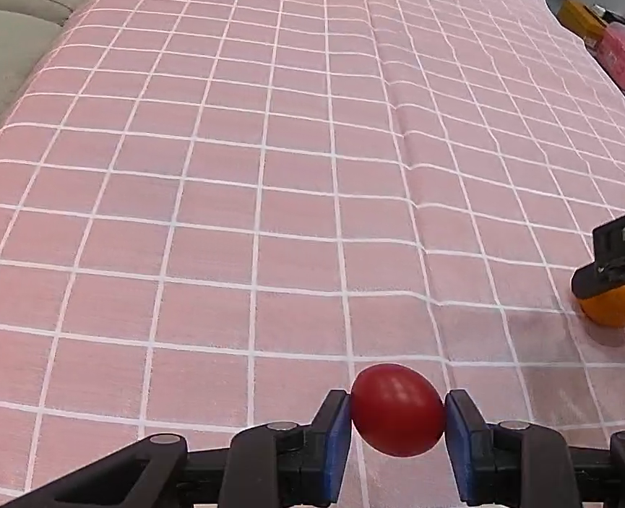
From the lens, the spot at (3, 488) is about 0.176m away.
The depth of the spot at (188, 384) is 0.226m.
In this image, the spot at (272, 177) is behind the spot at (511, 342) by roughly 0.053m.
From the viewpoint, the spot at (189, 67) is farther than the spot at (481, 303) by approximately 0.109m.
